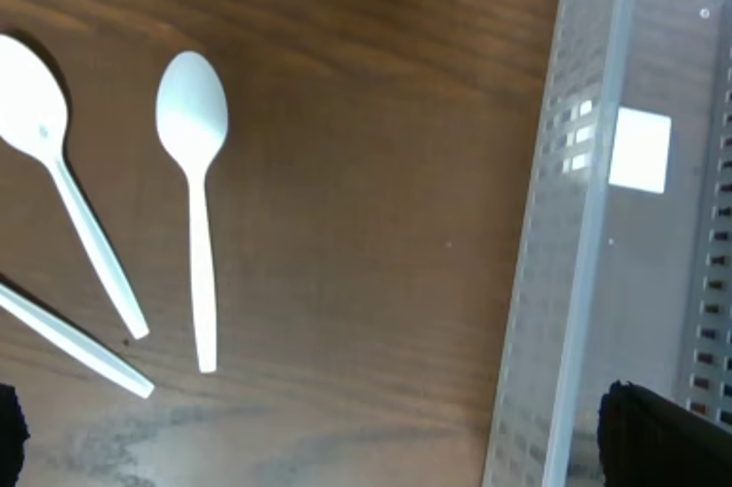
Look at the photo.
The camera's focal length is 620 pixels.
The gap between the jaw tips and the white plastic spoon at (16, 82) is about 28 cm.
